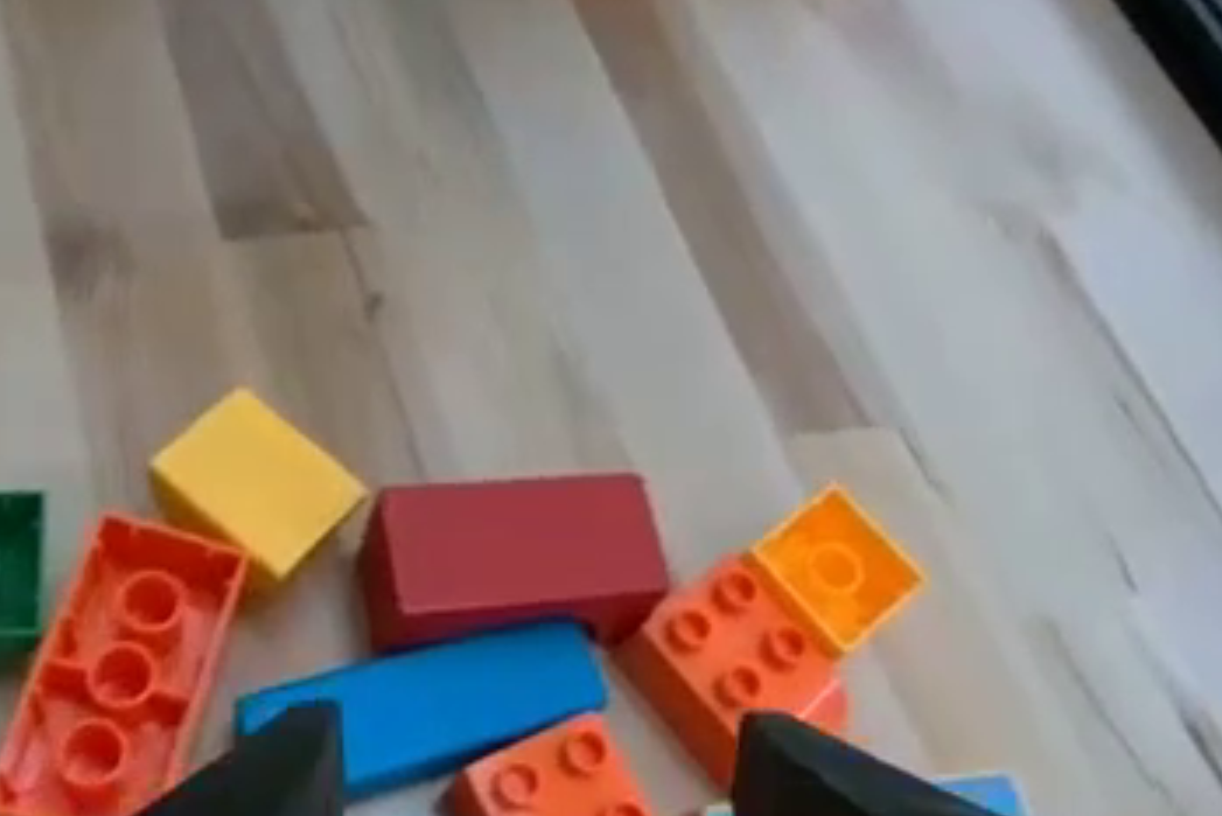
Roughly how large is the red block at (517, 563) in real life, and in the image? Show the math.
Actual size: about 6.4 cm
Opposite edges: (362, 572), (659, 555)
Size in pixels = sqrt((659 - 362)^2 + (572 - 555)^2) = 297 px
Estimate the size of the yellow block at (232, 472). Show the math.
Actual size: about 3.7 cm
Opposite edges: (185, 432), (316, 543)
Size in pixels = sqrt((316 - 185)^2 + (543 - 432)^2) = 172 px
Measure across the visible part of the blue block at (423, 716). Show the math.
Actual size: about 2.5 cm
Opposite edges: (406, 653), (438, 771)
Size in pixels = sqrt((438 - 406)^2 + (771 - 653)^2) = 122 px
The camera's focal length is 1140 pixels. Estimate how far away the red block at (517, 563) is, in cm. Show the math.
Depth = focal length * actual size / size in pixels = 1140 * 6.4 / 297 = 24.6 cm
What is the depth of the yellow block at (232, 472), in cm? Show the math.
Depth = focal length * actual size / size in pixels = 1140 * 3.7 / 172 = 24.5 cm
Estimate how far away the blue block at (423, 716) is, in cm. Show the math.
Depth = focal length * actual size / size in pixels = 1140 * 2.5 / 122 = 23.4 cm
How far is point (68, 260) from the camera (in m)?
0.28
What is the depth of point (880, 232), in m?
0.35
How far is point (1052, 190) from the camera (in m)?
0.37
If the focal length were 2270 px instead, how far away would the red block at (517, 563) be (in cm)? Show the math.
Depth = focal length * actual size / size in pixels = 2270 * 6.4 / 297 = 48.9 cm
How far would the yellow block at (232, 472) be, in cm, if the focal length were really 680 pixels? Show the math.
Depth = focal length * actual size / size in pixels = 680 * 3.7 / 172 = 14.6 cm
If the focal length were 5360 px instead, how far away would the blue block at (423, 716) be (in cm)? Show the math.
Depth = focal length * actual size / size in pixels = 5360 * 2.5 / 122 = 109.8 cm
